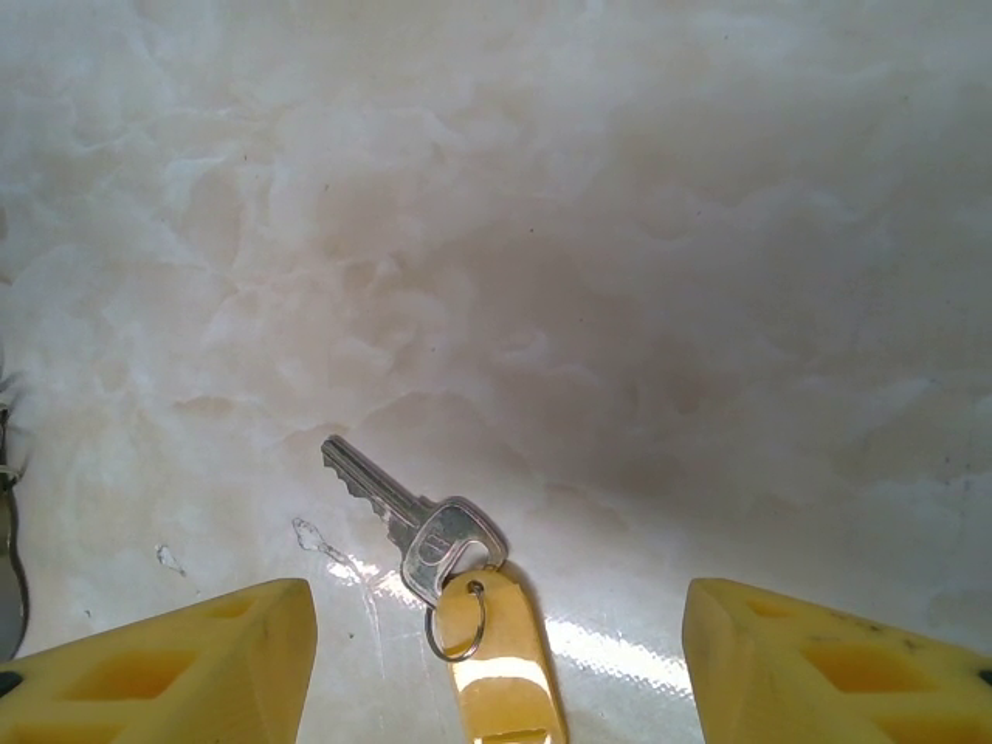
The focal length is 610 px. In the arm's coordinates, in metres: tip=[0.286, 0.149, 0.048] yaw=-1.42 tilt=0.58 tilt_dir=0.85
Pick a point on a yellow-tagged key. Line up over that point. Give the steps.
Yellow-tagged key: pixel (442, 530)
Going straight down, the gripper lands at: (571, 542)
Offset right in the picture: about -0.030 m
Offset up in the picture: about 0.000 m
Picture right, in the arm's axes = (cos(yaw), sin(yaw)) = (cos(-1.42), sin(-1.42)) = (0.150, -0.989)
Picture up, in the arm's axes = (-sin(yaw), cos(yaw)) = (0.989, 0.150)
Move = offset right * picture right + offset up * picture up = -0.030 * (0.150, -0.989) + 0.000 * (0.989, 0.150) = (-0.004, 0.030) m
New position = tip + move = (0.286, 0.149) + (-0.004, 0.030) = (0.282, 0.179) m
Distance to move = sqrt((-0.004)^2 + 0.030^2) = 0.030 m
Already lined up (within 0.02 m)? 0.030 >= 0.02, so no
